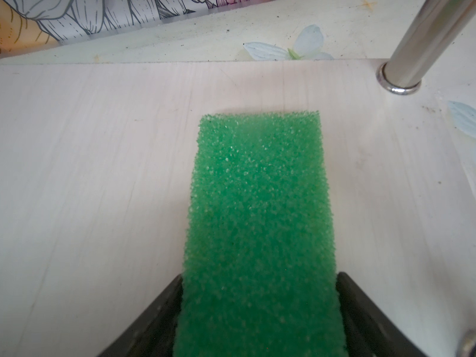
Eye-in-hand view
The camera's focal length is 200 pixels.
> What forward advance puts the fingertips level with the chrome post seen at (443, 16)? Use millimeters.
64 millimeters
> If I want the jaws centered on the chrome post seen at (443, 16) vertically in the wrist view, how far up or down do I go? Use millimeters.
up: 108 millimeters
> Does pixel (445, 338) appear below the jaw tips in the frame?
yes
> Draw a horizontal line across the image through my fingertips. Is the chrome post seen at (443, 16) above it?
yes
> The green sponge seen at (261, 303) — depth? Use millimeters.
79 millimeters
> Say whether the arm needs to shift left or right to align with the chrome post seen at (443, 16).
right
